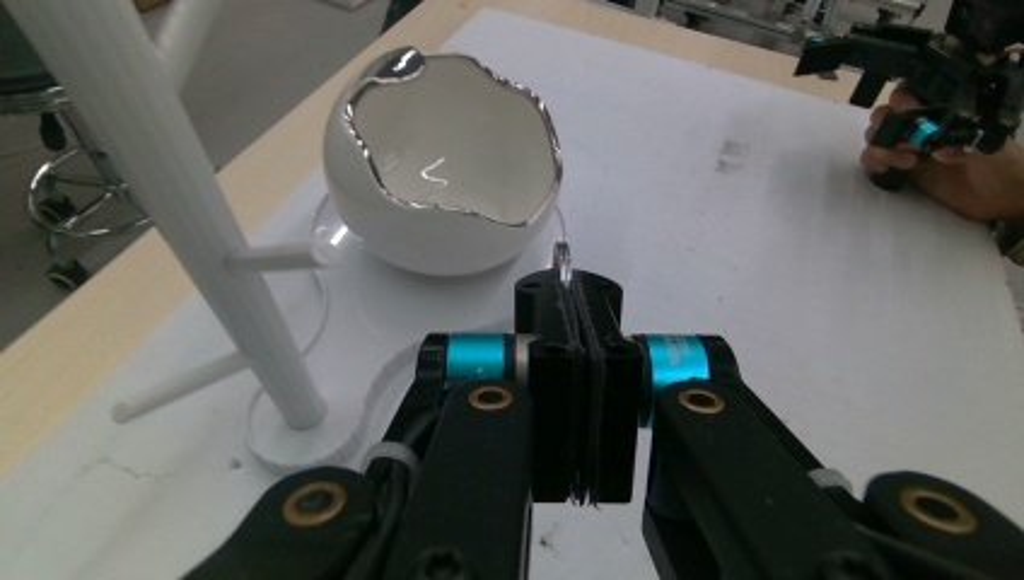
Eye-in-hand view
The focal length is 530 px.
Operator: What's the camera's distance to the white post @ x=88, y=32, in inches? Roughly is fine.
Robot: Roughly 4 inches
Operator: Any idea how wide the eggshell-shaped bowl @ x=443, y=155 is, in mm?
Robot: Roughly 128 millimetres
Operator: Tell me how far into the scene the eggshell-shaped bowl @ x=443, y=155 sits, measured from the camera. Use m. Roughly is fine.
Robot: Roughly 0.33 metres
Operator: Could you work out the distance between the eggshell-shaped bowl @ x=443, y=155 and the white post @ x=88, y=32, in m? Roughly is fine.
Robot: Roughly 0.24 metres
